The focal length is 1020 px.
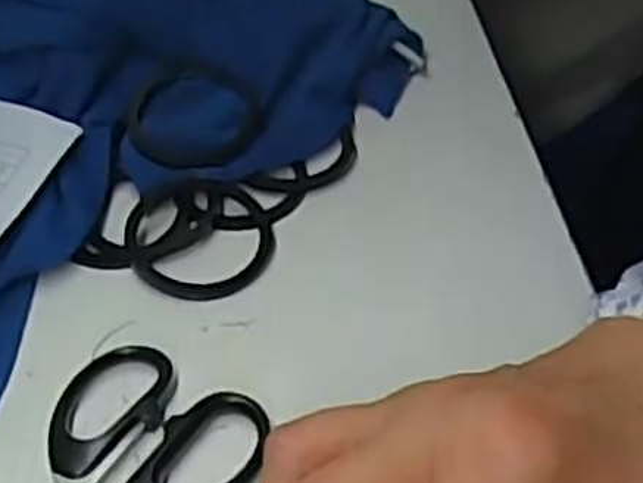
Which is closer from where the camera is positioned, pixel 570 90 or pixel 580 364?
pixel 580 364

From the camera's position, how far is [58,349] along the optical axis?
0.36 meters

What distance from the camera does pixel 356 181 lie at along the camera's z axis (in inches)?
16.77

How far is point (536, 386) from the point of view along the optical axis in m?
0.27

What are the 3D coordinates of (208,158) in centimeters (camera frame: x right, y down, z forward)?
(-4.7, -3.4, 41.9)

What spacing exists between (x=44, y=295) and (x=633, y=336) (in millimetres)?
207

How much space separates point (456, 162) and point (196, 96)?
0.12 m

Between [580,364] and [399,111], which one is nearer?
[580,364]

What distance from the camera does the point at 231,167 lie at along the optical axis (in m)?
0.42

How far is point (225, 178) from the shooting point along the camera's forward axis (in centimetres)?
41.5

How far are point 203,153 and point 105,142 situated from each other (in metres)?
0.04

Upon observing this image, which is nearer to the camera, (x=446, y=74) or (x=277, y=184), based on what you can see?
(x=277, y=184)

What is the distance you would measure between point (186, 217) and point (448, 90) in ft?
0.47

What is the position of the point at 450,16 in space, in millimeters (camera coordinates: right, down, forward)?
(68, -119, 545)

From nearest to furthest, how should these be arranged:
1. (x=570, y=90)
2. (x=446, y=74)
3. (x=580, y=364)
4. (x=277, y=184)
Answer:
(x=580, y=364), (x=277, y=184), (x=446, y=74), (x=570, y=90)

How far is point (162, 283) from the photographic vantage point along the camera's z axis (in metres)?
0.38

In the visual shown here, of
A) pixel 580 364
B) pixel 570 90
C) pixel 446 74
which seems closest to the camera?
pixel 580 364

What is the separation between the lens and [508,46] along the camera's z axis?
3.088ft

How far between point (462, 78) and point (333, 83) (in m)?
0.07

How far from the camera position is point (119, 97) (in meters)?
0.43

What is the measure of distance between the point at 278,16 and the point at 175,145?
0.09 meters

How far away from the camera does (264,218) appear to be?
0.41 m

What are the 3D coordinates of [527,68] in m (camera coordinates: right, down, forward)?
(0.189, -0.160, 0.953)
